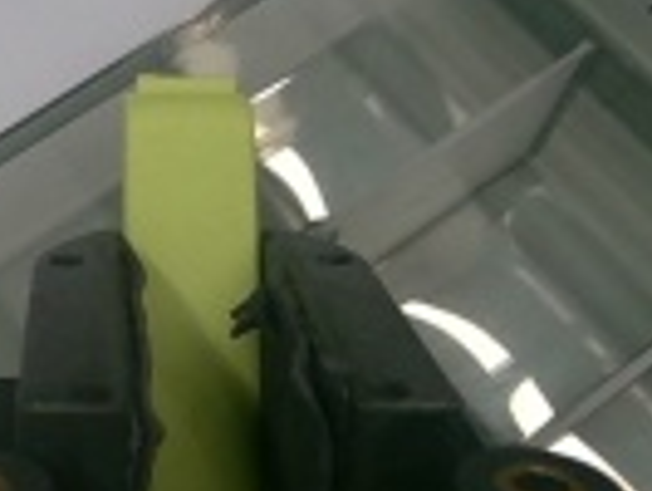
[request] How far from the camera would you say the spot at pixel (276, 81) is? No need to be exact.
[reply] About 244 mm
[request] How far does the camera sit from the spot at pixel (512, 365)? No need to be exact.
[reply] About 224 mm
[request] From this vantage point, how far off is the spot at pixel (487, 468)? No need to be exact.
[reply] About 72 mm
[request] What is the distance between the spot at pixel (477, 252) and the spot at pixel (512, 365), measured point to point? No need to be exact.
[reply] About 25 mm
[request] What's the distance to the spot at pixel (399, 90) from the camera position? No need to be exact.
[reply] About 248 mm
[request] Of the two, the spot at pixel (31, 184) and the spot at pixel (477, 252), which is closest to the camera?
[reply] The spot at pixel (31, 184)
